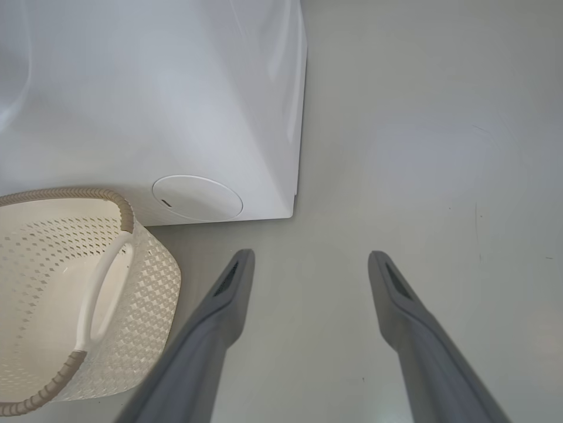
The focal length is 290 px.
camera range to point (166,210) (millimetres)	389
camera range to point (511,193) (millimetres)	337
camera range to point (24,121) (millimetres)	257
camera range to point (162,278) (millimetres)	342
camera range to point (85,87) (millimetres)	221
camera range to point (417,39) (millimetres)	514
